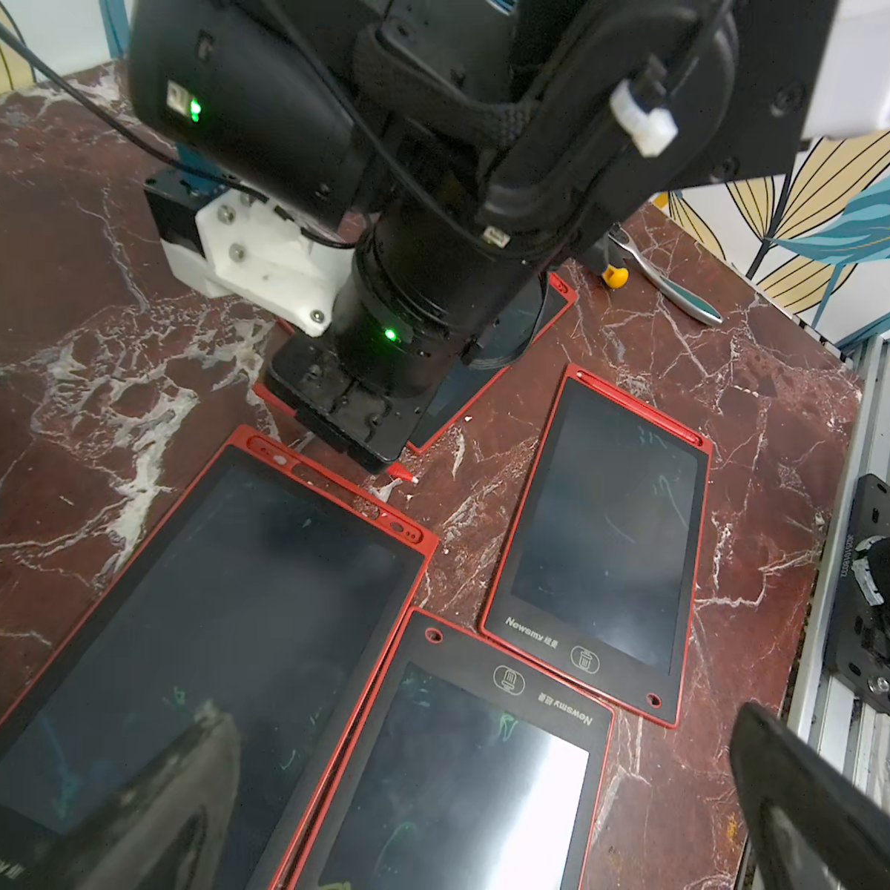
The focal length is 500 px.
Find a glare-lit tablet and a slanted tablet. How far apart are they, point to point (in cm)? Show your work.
Glare-lit tablet: pixel (467, 776), depth ~ 27.3 cm
Slanted tablet: pixel (604, 509), depth ~ 37.4 cm
Offset across the image ~ 16.0 cm
Depth offset = 37.4 - 27.3 = 10.1 cm
Straight-line distance = sqrt(offset across the image**2 + depth offset**2) = sqrt(16.0**2 + 10.1**2) = 18.9 cm
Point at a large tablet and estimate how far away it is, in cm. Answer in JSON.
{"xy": [204, 617], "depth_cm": 26.7}
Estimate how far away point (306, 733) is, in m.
0.260
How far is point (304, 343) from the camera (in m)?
0.218
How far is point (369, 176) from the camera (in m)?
0.141
